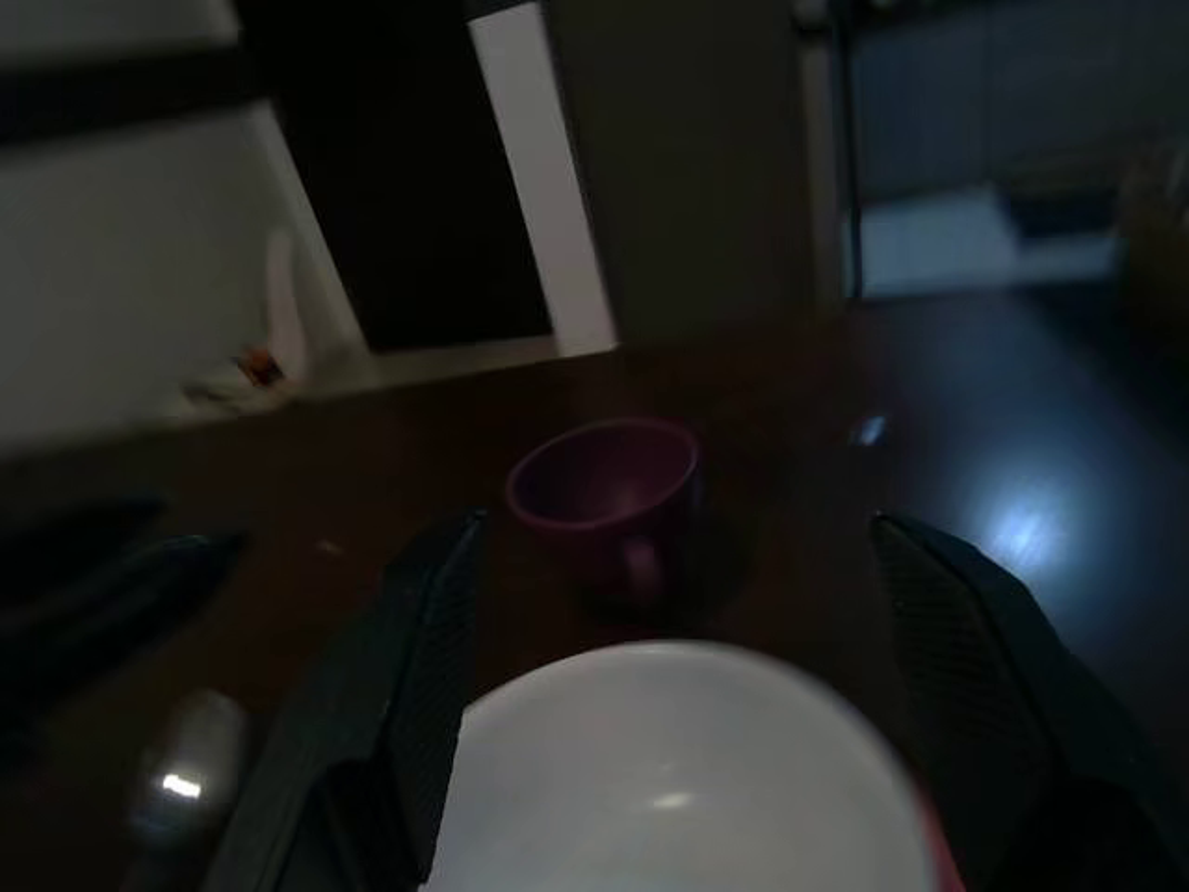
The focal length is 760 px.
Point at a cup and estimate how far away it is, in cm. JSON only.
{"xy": [604, 493], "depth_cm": 38.0}
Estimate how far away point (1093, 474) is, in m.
0.368
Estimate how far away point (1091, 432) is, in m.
0.398
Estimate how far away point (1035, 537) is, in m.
0.341
